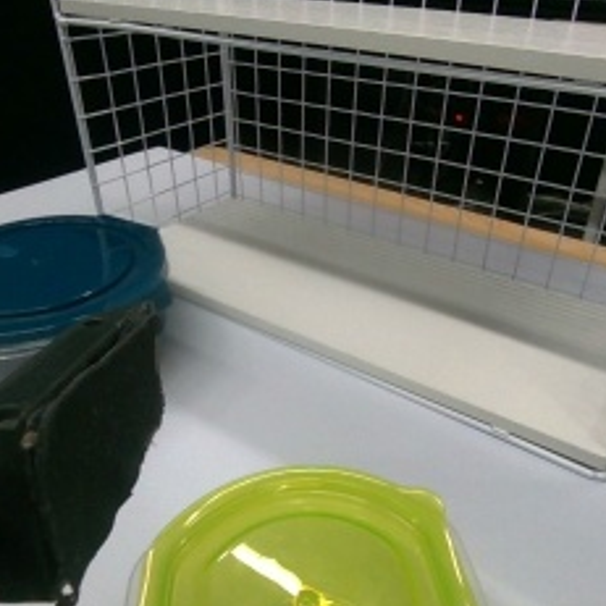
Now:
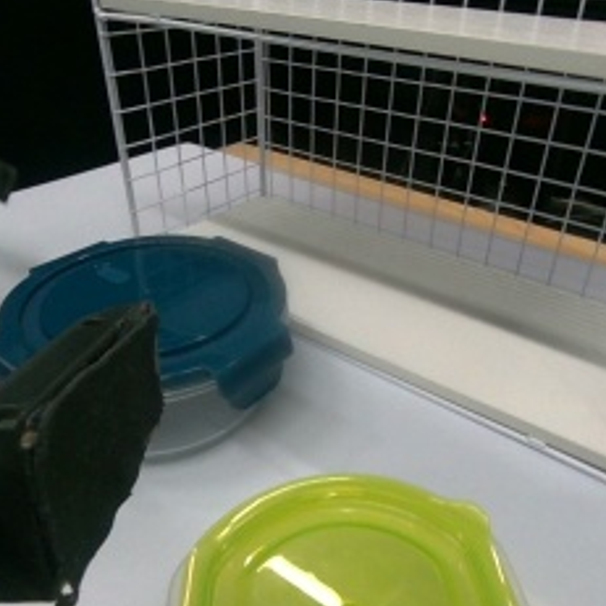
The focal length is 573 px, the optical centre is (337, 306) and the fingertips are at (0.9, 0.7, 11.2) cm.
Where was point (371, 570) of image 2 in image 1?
[330, 556]
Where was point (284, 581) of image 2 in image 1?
[247, 567]
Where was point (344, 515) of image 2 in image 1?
[306, 505]
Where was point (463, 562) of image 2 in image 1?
[418, 546]
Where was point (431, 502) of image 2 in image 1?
[390, 491]
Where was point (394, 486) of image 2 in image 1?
[355, 477]
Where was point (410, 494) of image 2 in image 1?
[370, 484]
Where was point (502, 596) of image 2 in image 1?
[455, 577]
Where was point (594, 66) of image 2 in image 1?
[548, 64]
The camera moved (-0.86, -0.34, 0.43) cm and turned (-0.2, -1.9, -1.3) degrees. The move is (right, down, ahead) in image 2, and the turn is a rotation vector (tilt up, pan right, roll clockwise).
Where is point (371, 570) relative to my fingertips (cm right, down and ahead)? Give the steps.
Same point in image 1: (330, 556)
Lens distortion: small
Without the rotation = (330, 556) rotated by (0.2, 1.9, 1.3) degrees = (343, 554)
Disparity in x = 343 - 371 = -28 px
Pixels from centre = 343 - 337 = 6 px
Depth = (focal length · move right - pixels from centre · move ahead) / disparity = (573 · (-0.86) - 6 · 0.43) / (-28) = (-492.78 - 2.58) / (-28) = -495.36 / (-28) = 17.7 cm
Right of the camera = (x - centre x) · depth / focal length = (371 - 337) · 17.7 / 573 = 1.1 cm
Down from the camera = (y - centre y) · depth / focal length = (570 - 306) · 17.7 / 573 = 8.2 cm
Offset = (right, down, depth) - fingertips = (1.1, 8.2, 17.7) - (0.9, 0.7, 11.2) = (0.2, 7.5, 6.5) cm
Between the fingers? no
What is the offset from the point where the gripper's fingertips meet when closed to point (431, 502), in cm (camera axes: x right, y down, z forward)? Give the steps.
Same point in image 1: (390, 491)
Lens distortion: small
Without the rotation = (390, 491) rotated by (0.2, 1.9, 1.3) degrees = (405, 491)
Disparity in x = 405 - 431 = -26 px
Pixels from centre = 405 - 337 = 68 px
Depth = (focal length · move right - pixels from centre · move ahead) / disparity = (573 · (-0.86) - 68 · 0.43) / (-26) = (-492.78 - 29.24) / (-26) = -522.02 / (-26) = 20.1 cm
Right of the camera = (x - centre x) · depth / focal length = (431 - 337) · 20.1 / 573 = 3.3 cm
Down from the camera = (y - centre y) · depth / focal length = (502 - 306) · 20.1 / 573 = 6.9 cm
Offset = (right, down, depth) - fingertips = (3.3, 6.9, 20.1) - (0.9, 0.7, 11.2) = (2.4, 6.2, 8.9) cm
Between the fingers? no
